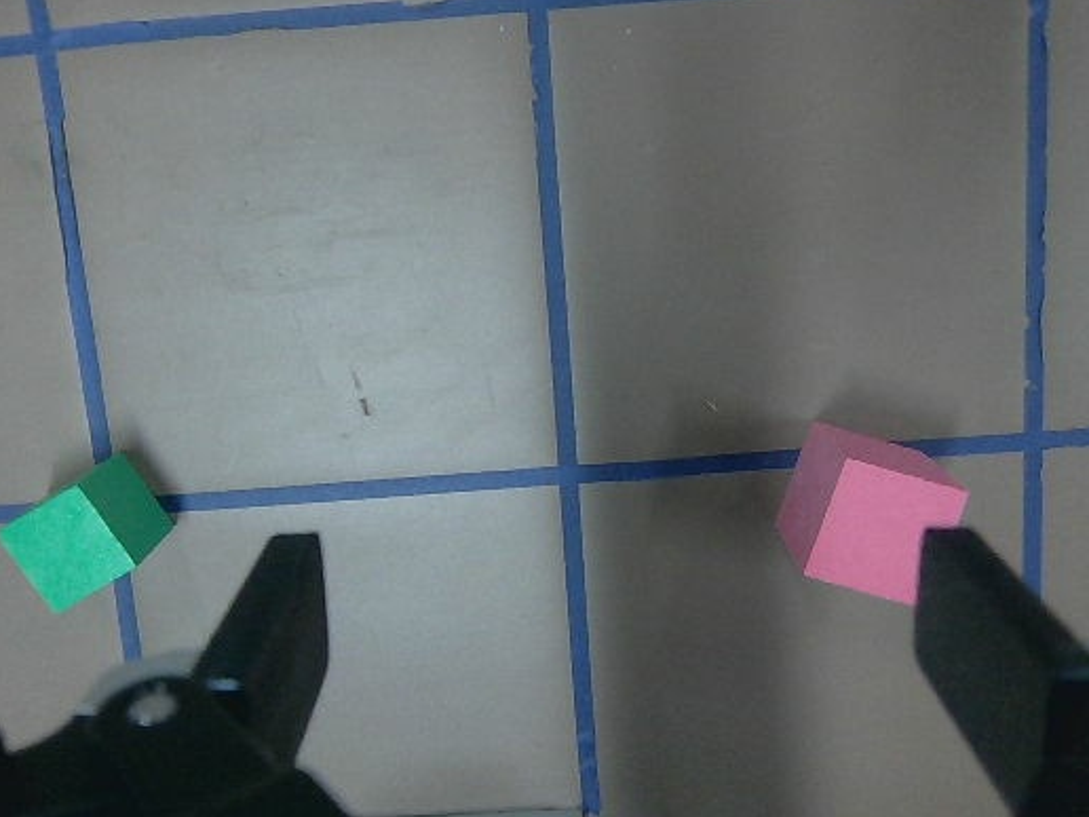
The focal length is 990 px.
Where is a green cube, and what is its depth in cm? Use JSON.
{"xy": [89, 535], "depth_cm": 45.9}
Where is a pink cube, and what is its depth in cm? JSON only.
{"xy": [862, 503], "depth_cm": 44.5}
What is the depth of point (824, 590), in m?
0.518
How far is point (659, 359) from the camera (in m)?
0.498
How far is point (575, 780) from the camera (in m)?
0.536
